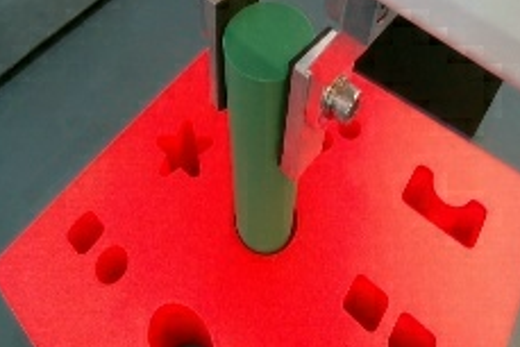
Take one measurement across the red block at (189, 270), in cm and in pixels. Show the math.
True span ~ 26.3 cm
Opposite edges: (13, 245), (514, 317)
Span in the image = sqrt((514 - 13)**2 + (317 - 245)**2) = 506 px
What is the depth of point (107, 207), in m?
0.209
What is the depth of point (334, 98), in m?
0.109
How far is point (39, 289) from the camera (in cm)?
18.8
